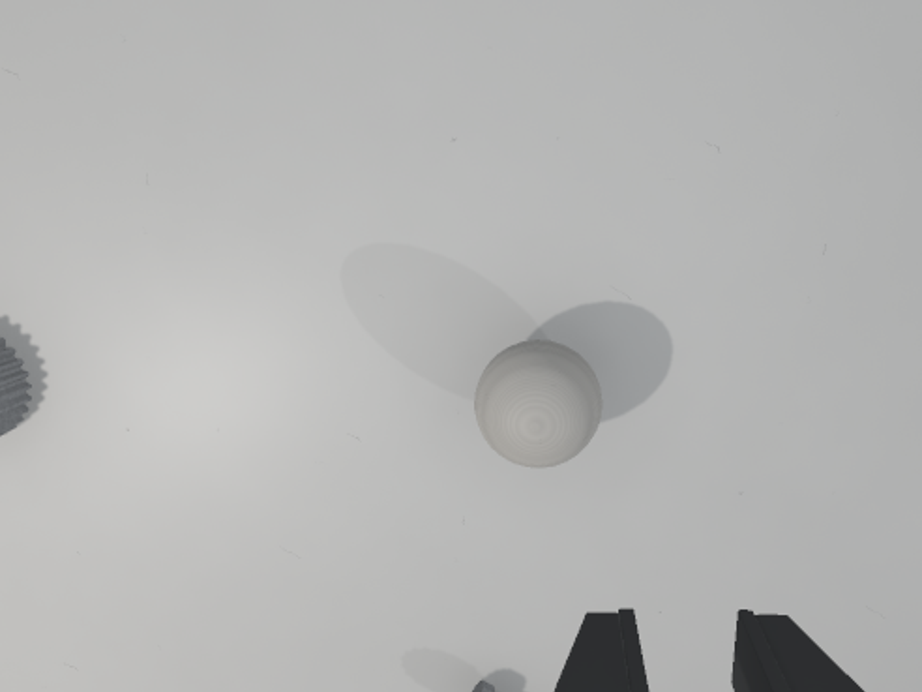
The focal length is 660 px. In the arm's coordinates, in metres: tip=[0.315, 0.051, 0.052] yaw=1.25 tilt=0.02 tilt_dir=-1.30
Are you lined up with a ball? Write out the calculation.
Ball: at (538, 404)
Where the gripper would land: (616, 379)
Error right in the image ≈ -0.026 m
Error up in the image ≈ 0.005 m (measured parallel to the ground, though from here the point appears below the landing spot)
Image right, in the arm's axes = (cos(yaw), sin(yaw)) = (cos(1.25), sin(1.25)) = (0.315, 0.949)
Image up, in the arm's axes = (-sin(yaw), cos(yaw)) = (-0.949, 0.315)
Move = error right × image right + error up × image up = -0.026 × (0.315, 0.949) + 0.005 × (-0.949, 0.315) = (-0.013, -0.023) m
New position = tip + move = (0.315, 0.051) + (-0.013, -0.023) = (0.302, 0.028) m
Distance to move = √((-0.013)² + (-0.023)²) = 0.026 m
Lined up (within 0.02 m)? 0.026 ≥ 0.02, so no
